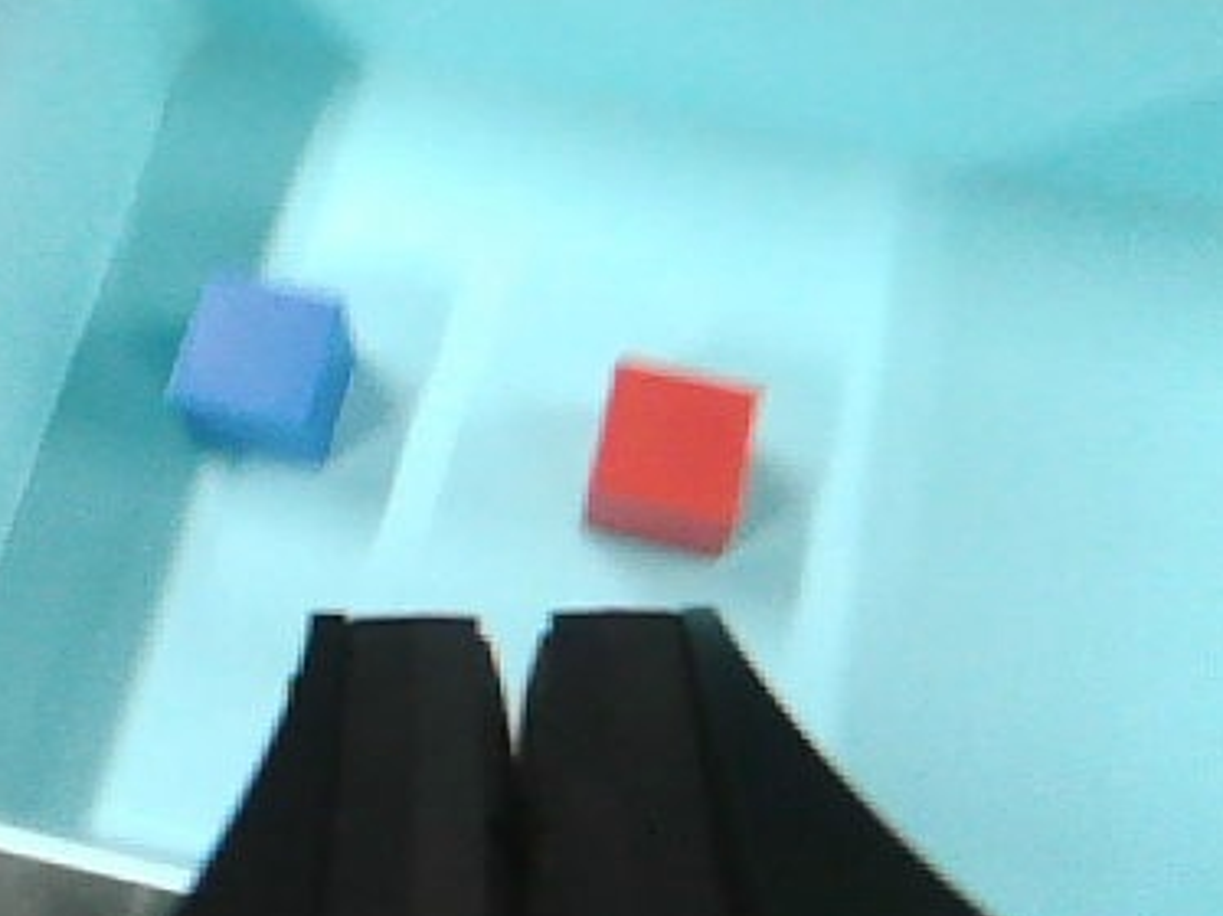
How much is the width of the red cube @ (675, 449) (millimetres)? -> Close to 33 mm.
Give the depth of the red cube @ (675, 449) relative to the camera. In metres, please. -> The red cube @ (675, 449) sits about 0.366 m away.
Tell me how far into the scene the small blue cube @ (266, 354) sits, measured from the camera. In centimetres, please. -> Close to 38.7 cm.
